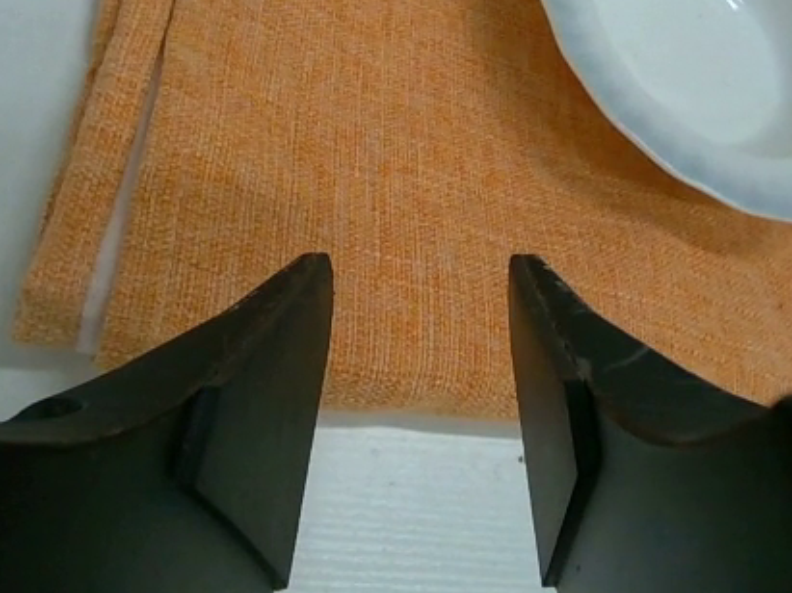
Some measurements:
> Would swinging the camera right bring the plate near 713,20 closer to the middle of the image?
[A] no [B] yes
B
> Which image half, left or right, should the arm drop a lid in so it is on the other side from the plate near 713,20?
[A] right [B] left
B
